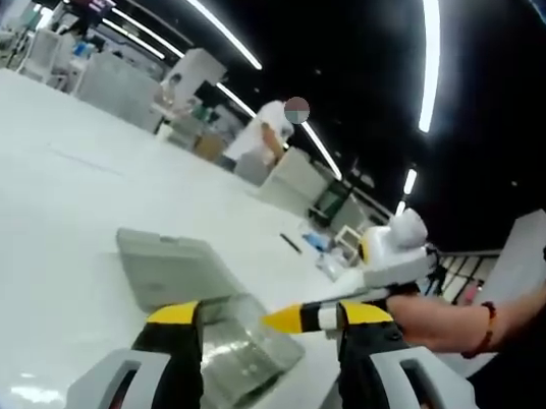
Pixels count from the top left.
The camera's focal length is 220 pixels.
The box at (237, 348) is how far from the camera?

About 0.230 meters.

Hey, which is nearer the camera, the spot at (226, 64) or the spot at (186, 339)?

The closer one is the spot at (186, 339).

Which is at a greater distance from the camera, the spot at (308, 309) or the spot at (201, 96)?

The spot at (201, 96), by depth.

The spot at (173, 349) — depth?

Looks like 0.059 meters.

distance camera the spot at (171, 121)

I'd estimate 2.662 meters.

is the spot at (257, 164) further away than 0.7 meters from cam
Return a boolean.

true

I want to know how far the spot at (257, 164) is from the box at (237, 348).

Best guess: 1.511 meters.

